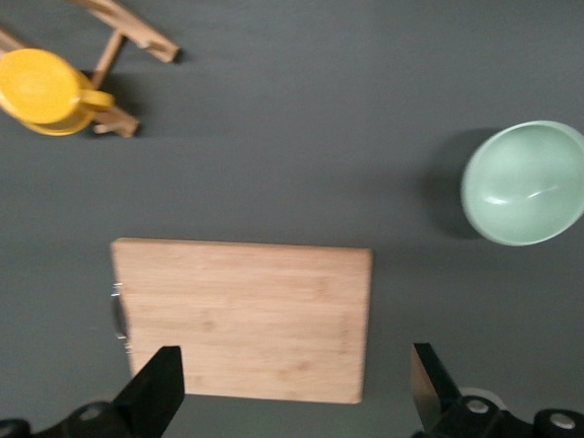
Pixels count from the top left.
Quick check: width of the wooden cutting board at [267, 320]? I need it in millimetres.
332 mm
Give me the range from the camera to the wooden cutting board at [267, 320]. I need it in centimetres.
52.8 cm
